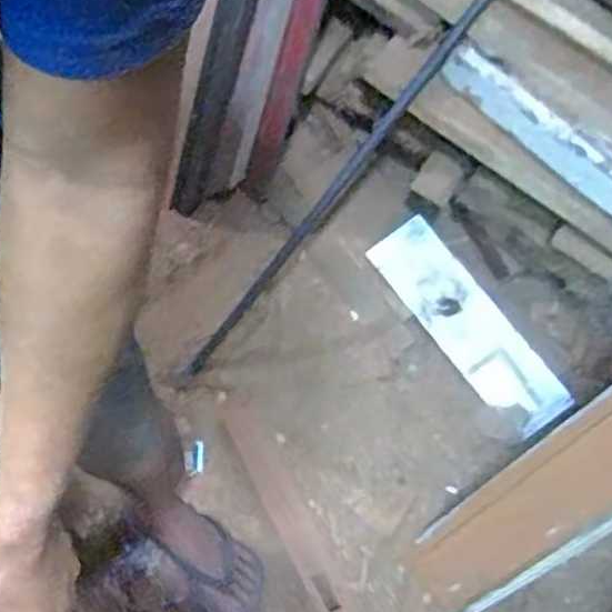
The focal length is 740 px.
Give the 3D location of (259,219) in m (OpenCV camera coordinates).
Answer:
(-0.097, -0.166, 1.452)

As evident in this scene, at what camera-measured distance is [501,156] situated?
1159 millimetres

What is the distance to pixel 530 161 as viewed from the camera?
3.727 ft

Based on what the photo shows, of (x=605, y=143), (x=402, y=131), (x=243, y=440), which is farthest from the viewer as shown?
(x=402, y=131)

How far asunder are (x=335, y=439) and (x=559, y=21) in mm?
724

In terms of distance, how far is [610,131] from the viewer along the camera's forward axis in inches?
43.55

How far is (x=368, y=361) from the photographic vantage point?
1.37 meters

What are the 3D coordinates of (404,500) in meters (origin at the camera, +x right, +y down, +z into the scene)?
(0.159, 0.328, 1.250)

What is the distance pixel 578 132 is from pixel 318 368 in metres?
0.56

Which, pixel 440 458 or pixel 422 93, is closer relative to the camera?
pixel 422 93

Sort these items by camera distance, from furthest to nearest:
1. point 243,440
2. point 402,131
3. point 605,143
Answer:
point 402,131
point 243,440
point 605,143

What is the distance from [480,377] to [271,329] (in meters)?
0.38

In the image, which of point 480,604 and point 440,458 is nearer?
point 480,604

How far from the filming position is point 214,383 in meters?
1.30

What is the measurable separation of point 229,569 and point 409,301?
1.929 ft

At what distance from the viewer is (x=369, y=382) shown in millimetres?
1355

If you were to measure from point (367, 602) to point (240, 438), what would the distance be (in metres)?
0.33

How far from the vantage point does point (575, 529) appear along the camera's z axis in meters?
1.07

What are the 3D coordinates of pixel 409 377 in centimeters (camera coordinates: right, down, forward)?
(17.9, 13.2, 136.1)

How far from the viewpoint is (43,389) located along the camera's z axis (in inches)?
15.90

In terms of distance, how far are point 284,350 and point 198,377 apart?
17.8 cm

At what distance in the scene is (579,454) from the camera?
1082 millimetres

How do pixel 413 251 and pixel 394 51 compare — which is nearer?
pixel 394 51
